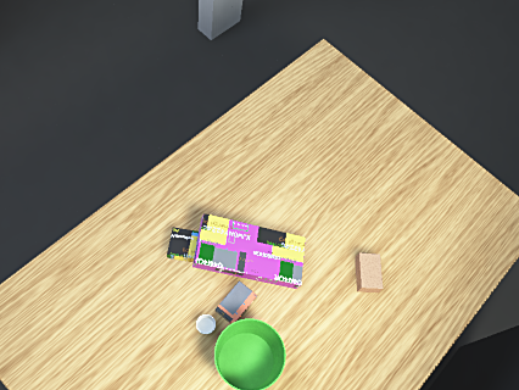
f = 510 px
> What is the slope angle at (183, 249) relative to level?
About 1°
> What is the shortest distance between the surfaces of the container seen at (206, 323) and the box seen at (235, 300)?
About 1.4 cm
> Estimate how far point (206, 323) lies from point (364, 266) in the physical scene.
About 29.2 cm
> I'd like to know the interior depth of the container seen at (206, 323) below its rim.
About 1.2 cm
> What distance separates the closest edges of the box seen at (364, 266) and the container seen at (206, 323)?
About 25.7 cm
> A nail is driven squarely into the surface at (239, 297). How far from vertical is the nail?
About 0°
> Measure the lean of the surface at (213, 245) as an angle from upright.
About 81°
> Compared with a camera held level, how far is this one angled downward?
About 62°
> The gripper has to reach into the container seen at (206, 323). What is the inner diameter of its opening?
About 2.9 cm
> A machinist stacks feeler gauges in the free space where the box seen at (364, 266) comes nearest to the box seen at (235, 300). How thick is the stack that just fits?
About 18.0 cm
